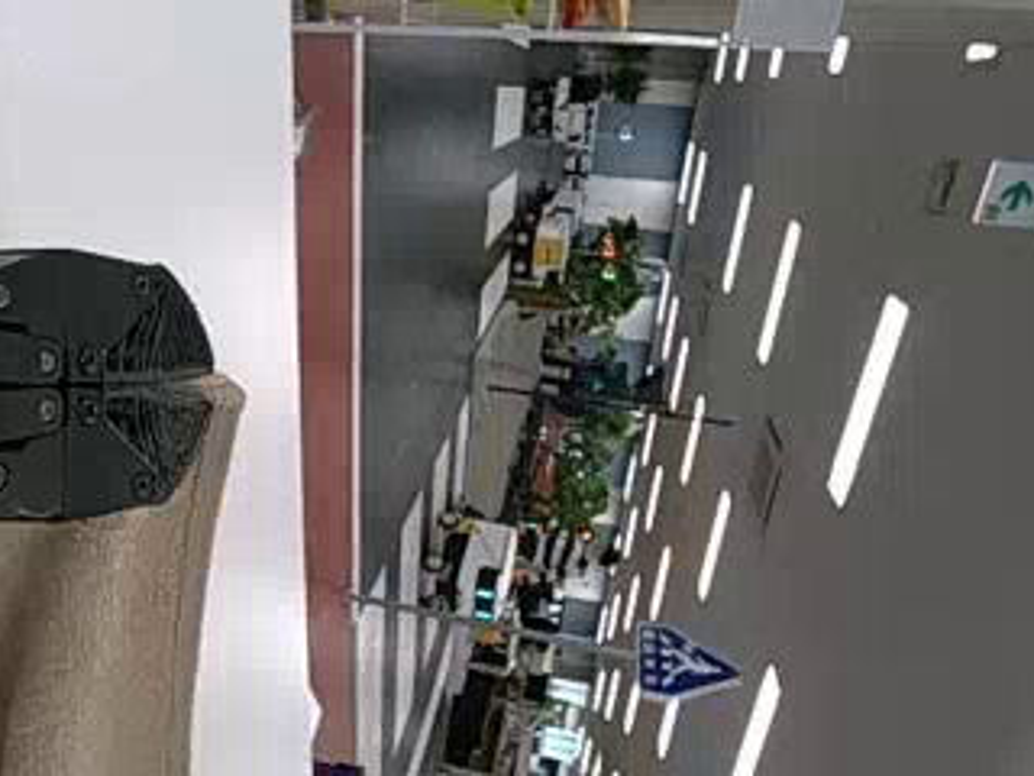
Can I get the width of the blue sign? Just about 1.4 feet.
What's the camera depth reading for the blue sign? It's about 11.0 feet away.
